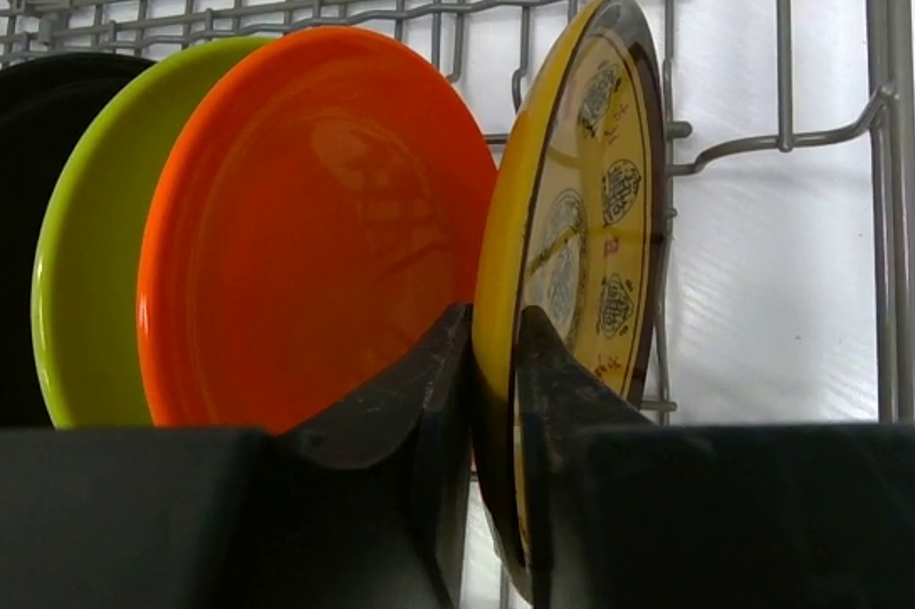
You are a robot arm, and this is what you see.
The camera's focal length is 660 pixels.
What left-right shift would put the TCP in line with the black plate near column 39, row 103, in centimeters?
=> Left 13.1 centimeters.
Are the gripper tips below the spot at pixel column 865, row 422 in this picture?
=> No.
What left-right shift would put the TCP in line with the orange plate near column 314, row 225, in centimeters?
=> Left 4.9 centimeters.
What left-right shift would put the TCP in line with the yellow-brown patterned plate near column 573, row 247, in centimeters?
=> Right 2.0 centimeters.
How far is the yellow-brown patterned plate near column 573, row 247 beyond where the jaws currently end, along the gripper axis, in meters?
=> Approximately 0.038 meters.
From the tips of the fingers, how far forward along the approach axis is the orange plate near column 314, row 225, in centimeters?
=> Approximately 3.3 centimeters.
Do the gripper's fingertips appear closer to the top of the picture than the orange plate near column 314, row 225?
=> No.
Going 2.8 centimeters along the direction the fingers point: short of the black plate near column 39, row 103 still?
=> Yes.
